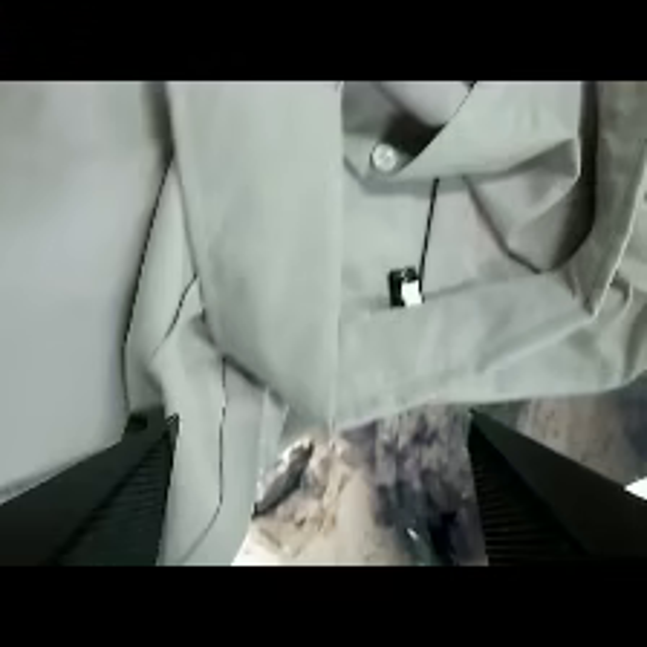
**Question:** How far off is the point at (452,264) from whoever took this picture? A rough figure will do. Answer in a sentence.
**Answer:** It's about 0.35 m away.

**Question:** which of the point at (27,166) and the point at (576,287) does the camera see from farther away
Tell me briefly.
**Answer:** The point at (576,287), I'd say.

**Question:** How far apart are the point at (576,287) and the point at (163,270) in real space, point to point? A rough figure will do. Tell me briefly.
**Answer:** Estimated: 0.22 m.

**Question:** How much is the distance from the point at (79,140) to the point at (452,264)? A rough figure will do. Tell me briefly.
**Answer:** Roughly 0.19 m.

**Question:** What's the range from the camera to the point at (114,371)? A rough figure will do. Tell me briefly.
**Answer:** 0.26 m from the camera.

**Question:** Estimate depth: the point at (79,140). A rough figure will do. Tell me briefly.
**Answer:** Somewhere near 0.26 m.

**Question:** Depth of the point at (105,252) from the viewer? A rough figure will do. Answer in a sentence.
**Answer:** I'd estimate 0.26 m.

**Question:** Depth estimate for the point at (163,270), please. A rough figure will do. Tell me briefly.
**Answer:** Somewhere near 0.26 m.

